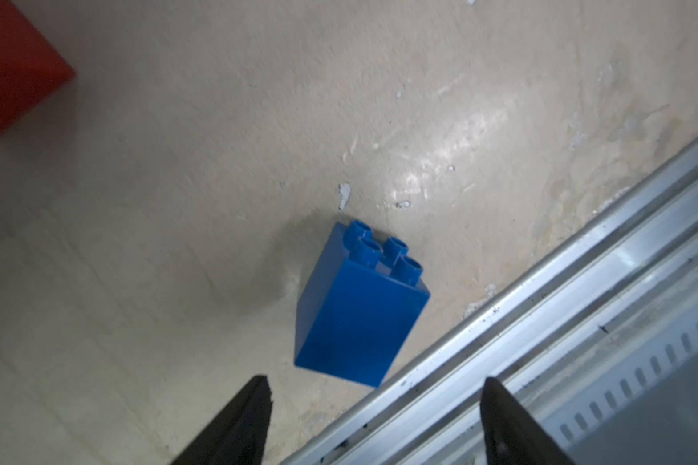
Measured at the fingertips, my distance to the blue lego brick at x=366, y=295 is three centimetres.
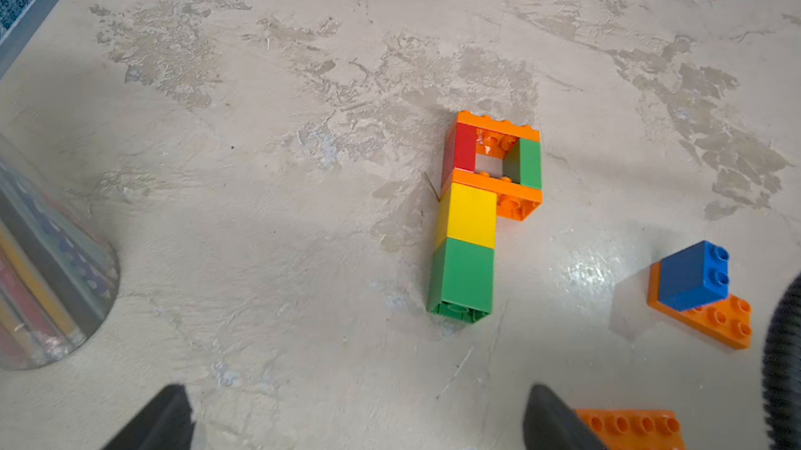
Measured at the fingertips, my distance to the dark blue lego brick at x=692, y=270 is twenty-eight centimetres.
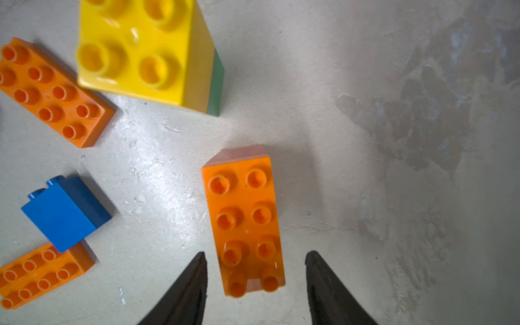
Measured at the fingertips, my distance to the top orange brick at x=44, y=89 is seventeen centimetres.
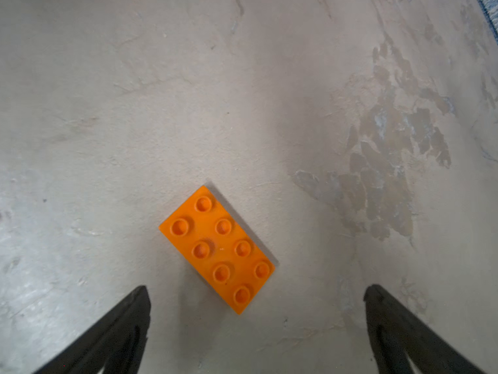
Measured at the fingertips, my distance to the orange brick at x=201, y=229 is five centimetres.
